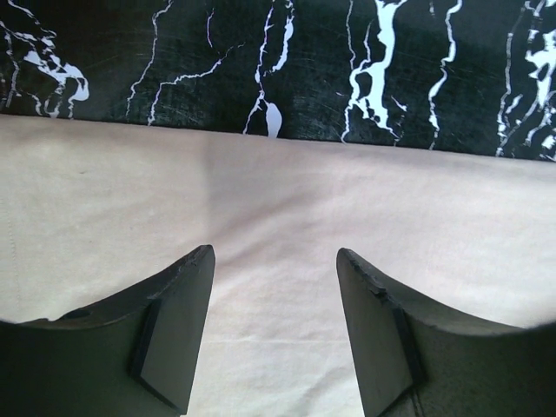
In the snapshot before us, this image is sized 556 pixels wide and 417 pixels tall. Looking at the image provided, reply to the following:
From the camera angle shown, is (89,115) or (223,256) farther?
(223,256)

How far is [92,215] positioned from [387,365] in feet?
0.551

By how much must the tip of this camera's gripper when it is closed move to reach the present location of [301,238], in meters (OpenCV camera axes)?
(0.015, -0.004, 0.051)

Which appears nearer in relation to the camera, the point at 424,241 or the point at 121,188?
the point at 121,188

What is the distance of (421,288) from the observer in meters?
0.219

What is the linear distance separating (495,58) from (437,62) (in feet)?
0.112

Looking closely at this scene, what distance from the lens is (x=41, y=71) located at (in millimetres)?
163

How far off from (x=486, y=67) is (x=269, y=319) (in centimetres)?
19.4

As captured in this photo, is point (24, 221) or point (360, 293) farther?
point (24, 221)

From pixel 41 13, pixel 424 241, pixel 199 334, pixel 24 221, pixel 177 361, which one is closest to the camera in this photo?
pixel 177 361

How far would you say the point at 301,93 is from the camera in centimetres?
17.9

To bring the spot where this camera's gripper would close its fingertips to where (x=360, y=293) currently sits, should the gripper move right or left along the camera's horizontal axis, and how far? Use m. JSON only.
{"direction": "right", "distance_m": 0.028}

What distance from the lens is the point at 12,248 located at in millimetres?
184

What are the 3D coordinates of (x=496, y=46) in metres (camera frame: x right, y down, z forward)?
(0.119, -0.091, 0.184)

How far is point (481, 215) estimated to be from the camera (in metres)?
0.209

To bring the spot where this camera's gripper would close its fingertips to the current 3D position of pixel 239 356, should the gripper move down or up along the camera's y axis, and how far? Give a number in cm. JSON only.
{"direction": "down", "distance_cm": 7.5}

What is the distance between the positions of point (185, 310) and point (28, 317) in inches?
5.91

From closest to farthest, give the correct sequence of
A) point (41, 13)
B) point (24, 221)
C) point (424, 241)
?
point (41, 13)
point (24, 221)
point (424, 241)

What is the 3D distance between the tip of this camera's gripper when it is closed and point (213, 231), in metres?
0.057

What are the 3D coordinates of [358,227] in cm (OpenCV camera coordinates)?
(4.7, 0.9, 20.2)

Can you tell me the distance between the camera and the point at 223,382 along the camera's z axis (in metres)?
0.223

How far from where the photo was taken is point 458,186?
20.2 centimetres

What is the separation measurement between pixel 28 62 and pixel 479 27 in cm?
23.1

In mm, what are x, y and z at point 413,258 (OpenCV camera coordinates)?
(85, 29, 212)

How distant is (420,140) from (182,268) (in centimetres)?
15.2

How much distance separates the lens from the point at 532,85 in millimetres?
192

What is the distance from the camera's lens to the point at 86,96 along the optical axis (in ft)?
0.551
